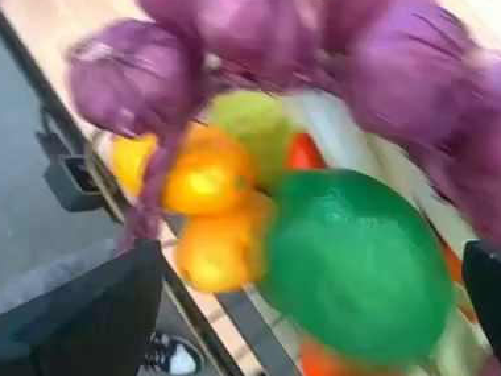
camera depth of the lime: 16.0 centimetres.
breadth of the lime: 7.7 centimetres.
